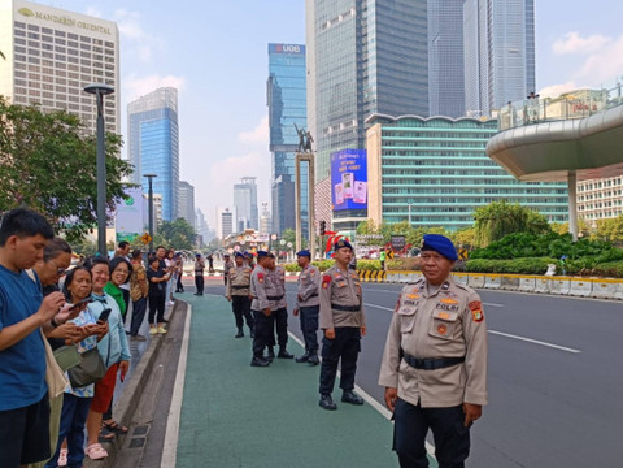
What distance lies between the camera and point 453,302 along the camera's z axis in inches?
132

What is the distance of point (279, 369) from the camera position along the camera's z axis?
850 cm

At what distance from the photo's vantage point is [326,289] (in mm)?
6441

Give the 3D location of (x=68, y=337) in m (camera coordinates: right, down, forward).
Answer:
(-1.34, 0.57, 3.11)

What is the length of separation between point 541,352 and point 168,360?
6.12 metres

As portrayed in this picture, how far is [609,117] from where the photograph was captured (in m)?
26.1

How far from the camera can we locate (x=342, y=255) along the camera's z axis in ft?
21.7

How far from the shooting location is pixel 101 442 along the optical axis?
16.1 ft

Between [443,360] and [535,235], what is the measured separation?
96.5ft

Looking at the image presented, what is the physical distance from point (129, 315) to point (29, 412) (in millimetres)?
13678

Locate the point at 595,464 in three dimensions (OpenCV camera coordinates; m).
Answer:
(2.20, 1.79, 4.46)

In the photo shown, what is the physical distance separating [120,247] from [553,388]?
823 centimetres

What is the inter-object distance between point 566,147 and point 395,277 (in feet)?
38.0

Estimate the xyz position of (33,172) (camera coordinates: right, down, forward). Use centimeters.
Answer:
(-917, -203, 1862)

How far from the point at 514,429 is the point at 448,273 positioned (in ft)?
8.79

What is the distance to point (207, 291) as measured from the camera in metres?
27.6

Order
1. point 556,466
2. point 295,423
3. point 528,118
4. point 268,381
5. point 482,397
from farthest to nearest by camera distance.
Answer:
point 528,118
point 268,381
point 295,423
point 556,466
point 482,397

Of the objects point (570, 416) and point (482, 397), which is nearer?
point (482, 397)

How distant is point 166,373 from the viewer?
8513 mm

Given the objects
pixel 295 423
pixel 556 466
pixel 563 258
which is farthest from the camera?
pixel 563 258

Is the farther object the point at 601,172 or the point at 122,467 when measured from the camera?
the point at 601,172

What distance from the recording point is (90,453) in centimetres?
448

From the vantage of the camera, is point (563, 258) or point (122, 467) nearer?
point (122, 467)
